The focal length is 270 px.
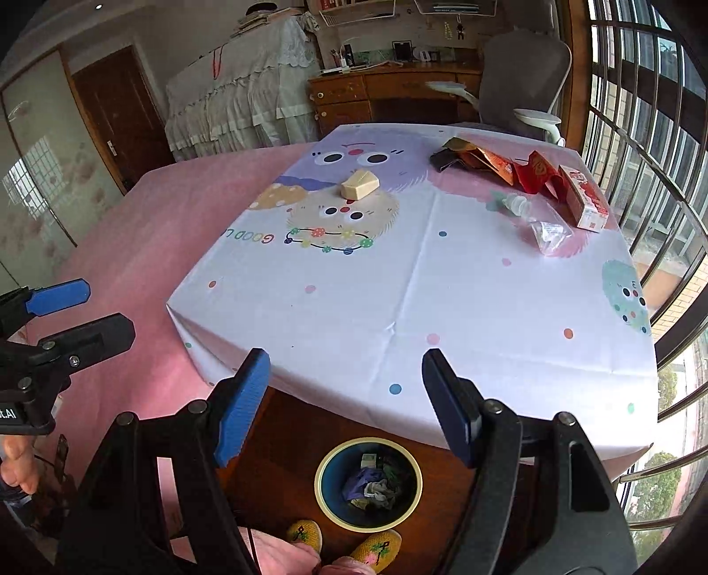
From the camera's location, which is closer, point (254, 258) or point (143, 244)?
point (254, 258)

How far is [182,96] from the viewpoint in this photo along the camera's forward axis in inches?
69.11

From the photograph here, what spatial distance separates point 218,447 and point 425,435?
8.22 inches

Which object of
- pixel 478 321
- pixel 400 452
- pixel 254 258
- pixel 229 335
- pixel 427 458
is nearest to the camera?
pixel 478 321

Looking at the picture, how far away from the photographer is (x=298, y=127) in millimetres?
1570

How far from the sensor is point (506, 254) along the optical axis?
297 mm

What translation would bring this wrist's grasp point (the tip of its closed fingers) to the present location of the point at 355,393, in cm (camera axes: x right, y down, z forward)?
(0.7, 6.8, 10.1)

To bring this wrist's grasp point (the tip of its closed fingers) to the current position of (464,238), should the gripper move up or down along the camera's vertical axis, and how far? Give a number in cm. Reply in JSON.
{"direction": "up", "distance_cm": 8.7}

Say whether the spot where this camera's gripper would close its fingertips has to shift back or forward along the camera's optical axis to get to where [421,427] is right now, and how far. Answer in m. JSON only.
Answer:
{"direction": "forward", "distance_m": 0.076}

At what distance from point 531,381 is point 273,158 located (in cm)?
110.0

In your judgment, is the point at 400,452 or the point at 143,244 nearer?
the point at 400,452

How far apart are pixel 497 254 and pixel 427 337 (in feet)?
0.477

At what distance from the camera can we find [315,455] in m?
0.736

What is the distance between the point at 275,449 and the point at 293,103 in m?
1.813

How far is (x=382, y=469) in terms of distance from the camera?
1.999 ft

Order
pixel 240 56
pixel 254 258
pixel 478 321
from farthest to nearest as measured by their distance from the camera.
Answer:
pixel 240 56, pixel 254 258, pixel 478 321

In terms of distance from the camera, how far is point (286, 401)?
881mm

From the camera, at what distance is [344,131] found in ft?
2.229

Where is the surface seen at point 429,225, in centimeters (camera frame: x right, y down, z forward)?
(11.3, -6.9, 35.5)

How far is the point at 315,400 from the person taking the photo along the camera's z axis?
0.868ft

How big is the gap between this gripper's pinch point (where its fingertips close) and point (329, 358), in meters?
0.137

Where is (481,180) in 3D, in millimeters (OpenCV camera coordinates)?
(233, -167, 411)

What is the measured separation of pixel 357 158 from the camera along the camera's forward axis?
0.542 metres

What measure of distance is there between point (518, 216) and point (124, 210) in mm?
1899

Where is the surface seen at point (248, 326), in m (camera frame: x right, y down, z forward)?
(-0.115, 0.058, 0.303)

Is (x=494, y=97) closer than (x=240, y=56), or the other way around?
(x=494, y=97)

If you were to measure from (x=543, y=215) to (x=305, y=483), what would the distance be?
3.029ft
